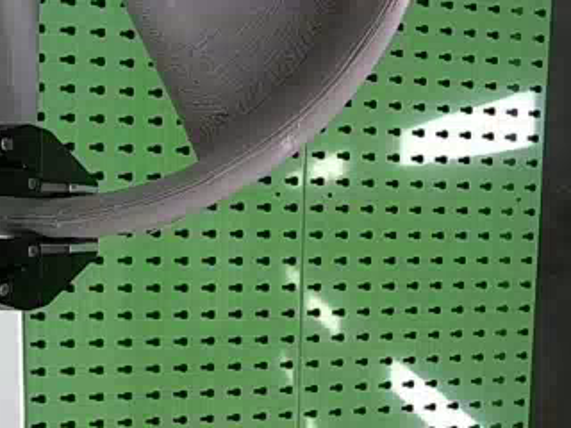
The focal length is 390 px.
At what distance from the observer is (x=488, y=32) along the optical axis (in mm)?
786

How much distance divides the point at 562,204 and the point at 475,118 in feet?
2.669

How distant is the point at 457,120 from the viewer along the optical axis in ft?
2.555

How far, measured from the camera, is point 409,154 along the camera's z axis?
761mm

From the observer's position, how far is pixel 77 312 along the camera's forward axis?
644 millimetres

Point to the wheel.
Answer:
[229, 182]

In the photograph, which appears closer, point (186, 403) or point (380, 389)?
point (186, 403)

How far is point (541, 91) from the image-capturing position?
0.813 meters

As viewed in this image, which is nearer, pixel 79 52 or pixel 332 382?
pixel 79 52

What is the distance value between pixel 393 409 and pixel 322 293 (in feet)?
0.903

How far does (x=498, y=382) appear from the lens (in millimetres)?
821

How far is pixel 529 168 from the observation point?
816mm

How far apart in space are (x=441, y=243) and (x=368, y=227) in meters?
0.155

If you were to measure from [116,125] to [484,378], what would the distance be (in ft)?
2.841

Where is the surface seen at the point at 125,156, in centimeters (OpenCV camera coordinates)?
(-28.0, -10.2, 65.2)

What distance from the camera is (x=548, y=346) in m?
1.359

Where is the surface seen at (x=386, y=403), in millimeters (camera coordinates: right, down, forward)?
(195, 372, 765)

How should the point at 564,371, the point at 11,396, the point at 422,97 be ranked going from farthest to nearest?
1. the point at 564,371
2. the point at 422,97
3. the point at 11,396
